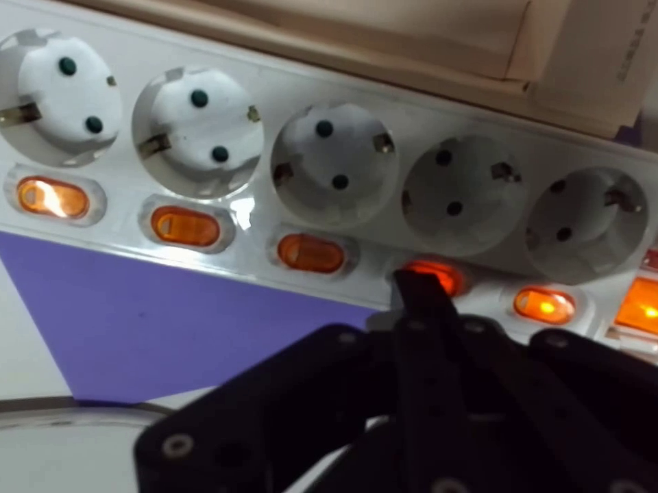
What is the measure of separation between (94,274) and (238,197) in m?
0.090

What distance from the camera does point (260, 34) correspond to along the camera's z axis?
0.522 ft

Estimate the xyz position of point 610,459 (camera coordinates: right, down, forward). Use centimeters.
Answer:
(4.2, 3.2, 7.5)

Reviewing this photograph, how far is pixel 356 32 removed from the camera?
0.175 meters

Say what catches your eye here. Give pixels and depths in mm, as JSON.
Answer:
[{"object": "white power strip", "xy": [260, 222], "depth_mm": 165}, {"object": "lit square orange switch", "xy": [653, 307], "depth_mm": 177}, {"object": "following oval switch", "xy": [443, 275], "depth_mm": 170}, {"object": "purple sheet", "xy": [174, 328], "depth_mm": 220}]

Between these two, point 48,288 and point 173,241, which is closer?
point 173,241

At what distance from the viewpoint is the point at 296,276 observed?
0.172 metres

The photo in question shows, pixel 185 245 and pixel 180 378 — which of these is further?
pixel 180 378

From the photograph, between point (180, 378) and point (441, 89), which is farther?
point (180, 378)

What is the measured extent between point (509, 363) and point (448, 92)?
9.5cm

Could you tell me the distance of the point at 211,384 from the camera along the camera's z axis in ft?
0.756

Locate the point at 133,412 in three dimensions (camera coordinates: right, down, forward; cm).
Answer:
(-9.1, 7.7, 23.3)

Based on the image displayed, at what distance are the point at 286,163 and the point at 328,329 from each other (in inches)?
2.57

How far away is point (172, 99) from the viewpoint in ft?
0.514

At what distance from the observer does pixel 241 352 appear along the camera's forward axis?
0.738 feet

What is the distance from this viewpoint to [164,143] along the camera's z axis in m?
0.163

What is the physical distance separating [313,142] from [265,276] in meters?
0.048

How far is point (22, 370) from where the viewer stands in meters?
0.227
